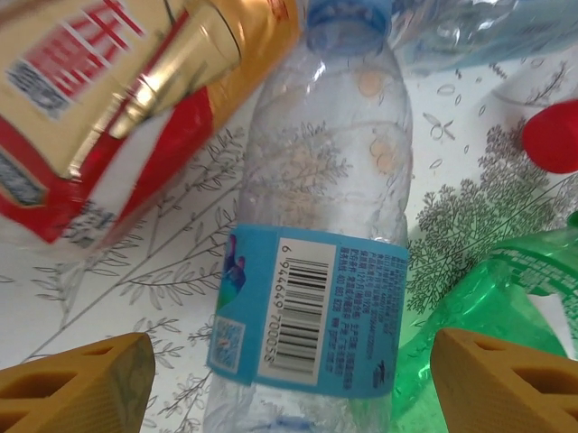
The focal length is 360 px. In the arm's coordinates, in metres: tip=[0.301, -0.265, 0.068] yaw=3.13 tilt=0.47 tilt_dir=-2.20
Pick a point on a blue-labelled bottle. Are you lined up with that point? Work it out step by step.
Blue-labelled bottle: at (316, 262)
Spot straight below the gripper: (292, 348)
Offset right in the image ~ 0.004 m
Offset up in the image ~ 0.025 m
Image right, in the arm's axes = (cos(yaw), sin(yaw)) = (cos(3.13), sin(3.13)) = (-1.000, 0.012)
Image up, in the arm's axes = (-sin(yaw), cos(yaw)) = (-0.012, -1.000)
Move = offset right * image right + offset up * image up = 0.004 * (-1.000, 0.012) + 0.025 * (-0.012, -1.000) = (-0.004, -0.025) m
Target = tip + move = (0.301, -0.265) + (-0.004, -0.025) = (0.297, -0.290) m
Distance to move = sqrt((-0.004)**2 + (-0.025)**2) = 0.025 m
Lined up (within 0.02 m)? 0.025 >= 0.02, so no
